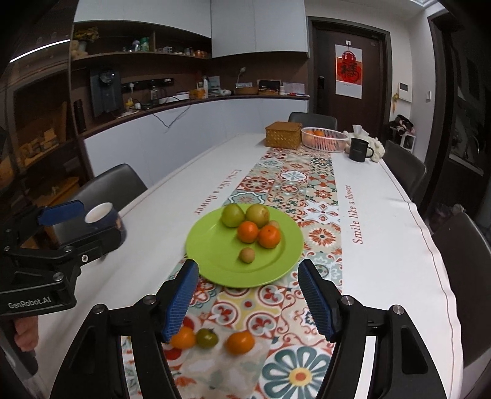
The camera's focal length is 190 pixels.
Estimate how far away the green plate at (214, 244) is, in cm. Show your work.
Actual size ≈ 20.7 cm
Opposite edges: (186, 248), (303, 246)
Size in the image = √((303 − 186)² + (248 − 246)²) = 117 px
Depth = focal length × actual size / size in the image = 190 × 20.7 / 117 = 33.6 cm
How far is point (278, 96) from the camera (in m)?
1.61
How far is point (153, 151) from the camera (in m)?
1.09
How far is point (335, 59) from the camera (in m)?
1.46
